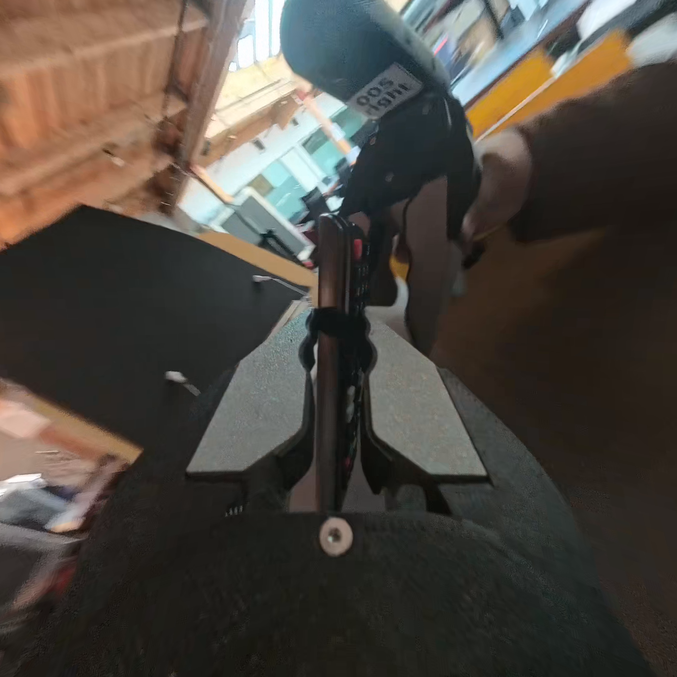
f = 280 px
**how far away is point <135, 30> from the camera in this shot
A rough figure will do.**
290 cm or so.

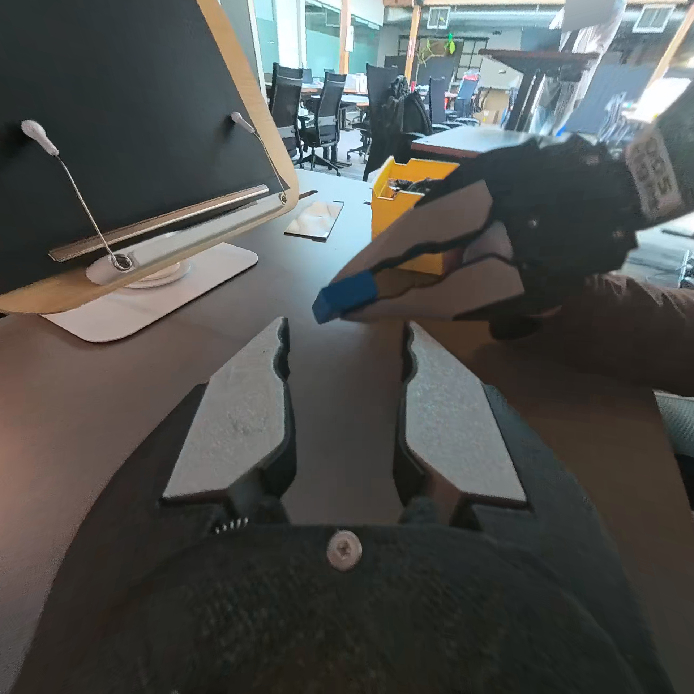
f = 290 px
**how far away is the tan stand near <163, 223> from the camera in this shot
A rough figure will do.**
24 cm or so.

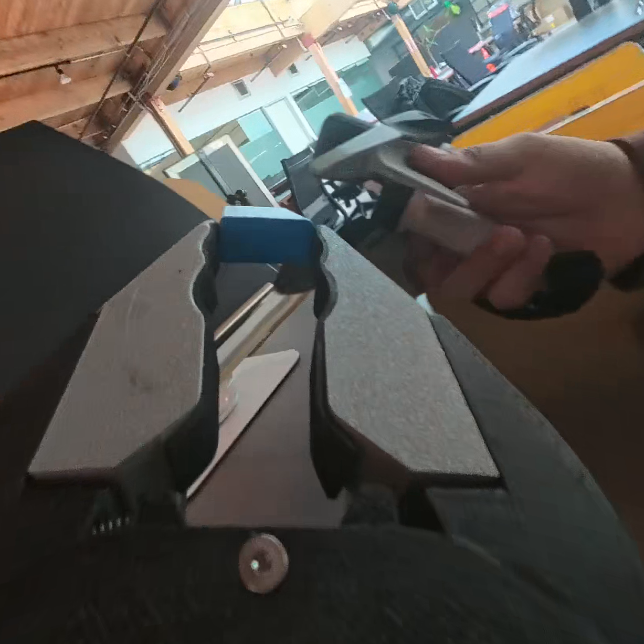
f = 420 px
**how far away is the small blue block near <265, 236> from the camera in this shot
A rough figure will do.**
13 cm or so.

